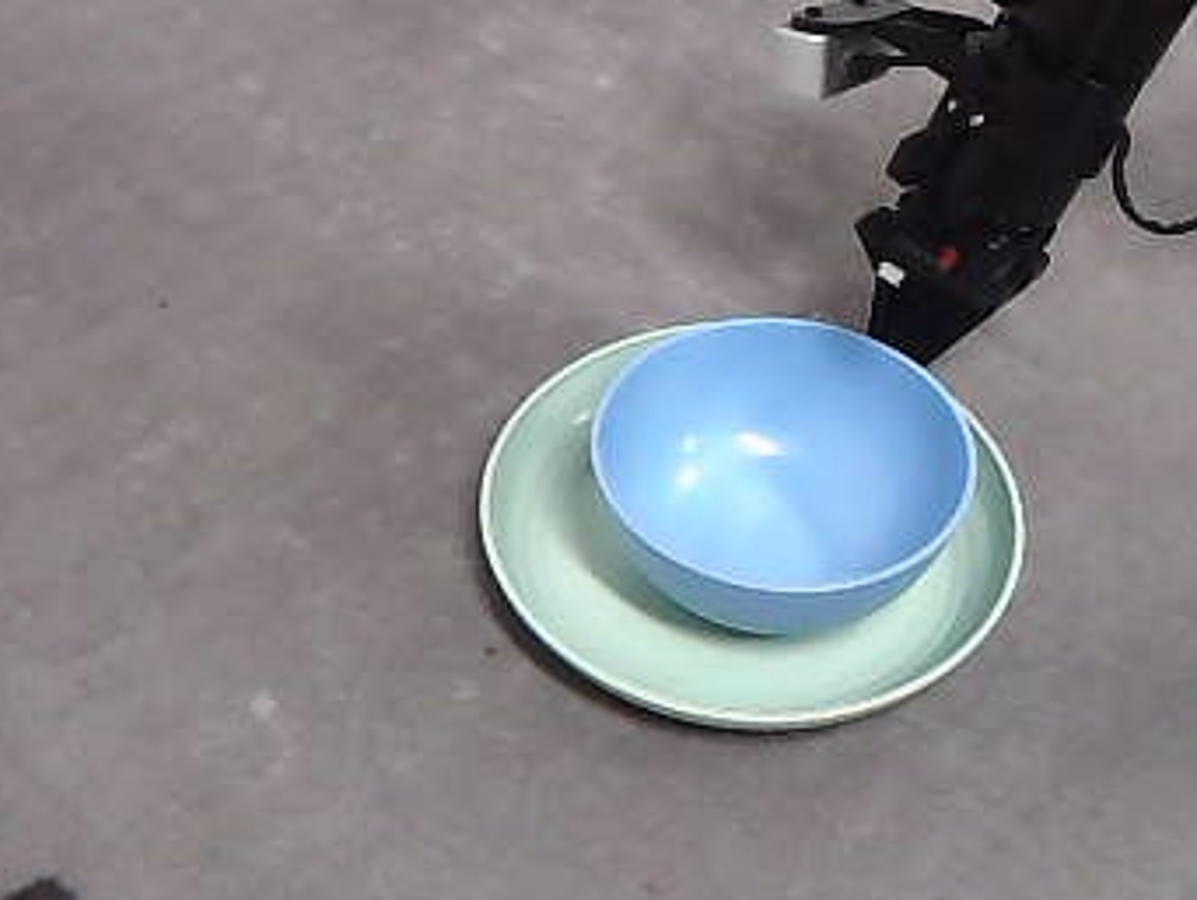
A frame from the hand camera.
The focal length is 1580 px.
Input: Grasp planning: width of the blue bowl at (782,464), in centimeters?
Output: 13.6 centimeters or so.
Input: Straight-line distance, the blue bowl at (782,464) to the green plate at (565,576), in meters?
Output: Best guess: 0.102 meters.
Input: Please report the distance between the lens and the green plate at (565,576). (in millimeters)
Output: 574 millimeters, roughly.
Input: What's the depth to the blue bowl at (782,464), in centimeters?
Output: Around 61.9 centimeters.
